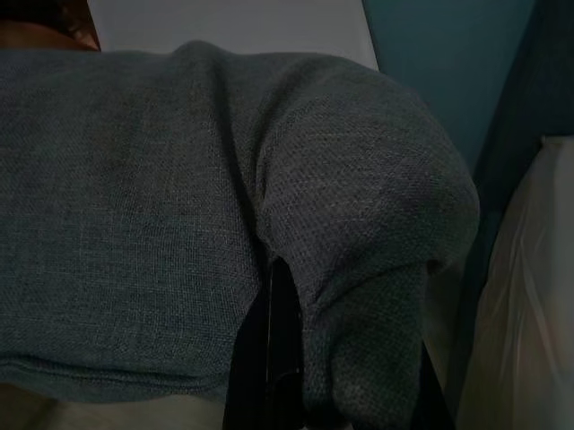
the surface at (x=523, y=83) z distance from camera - 51.4 centimetres
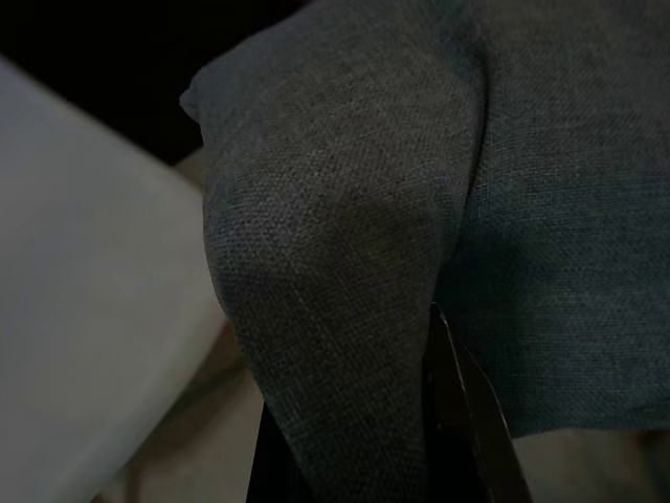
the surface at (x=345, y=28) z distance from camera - 10.5 centimetres
